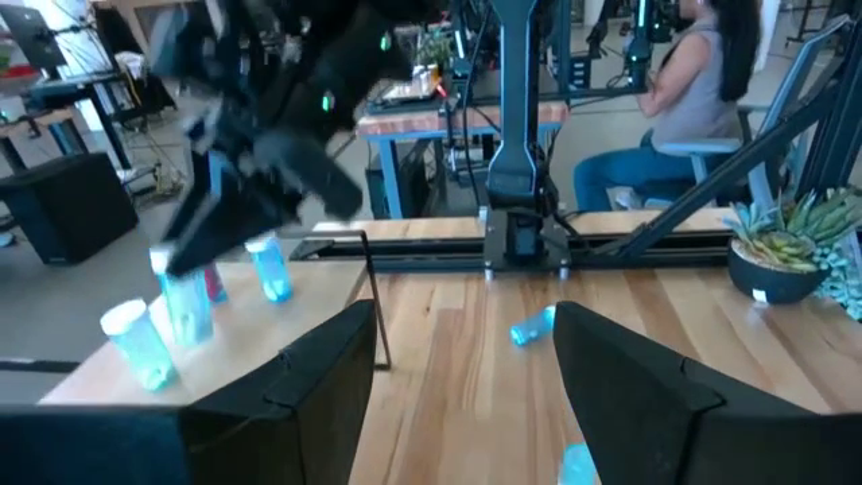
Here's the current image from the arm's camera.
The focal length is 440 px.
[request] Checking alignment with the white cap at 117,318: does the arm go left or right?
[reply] Left, as far as I can tell.
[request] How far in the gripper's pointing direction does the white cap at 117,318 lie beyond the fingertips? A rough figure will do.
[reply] Looks like 16 cm.
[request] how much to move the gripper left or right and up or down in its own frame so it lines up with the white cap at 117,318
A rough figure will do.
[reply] It's 22 cm left and 9 cm down.
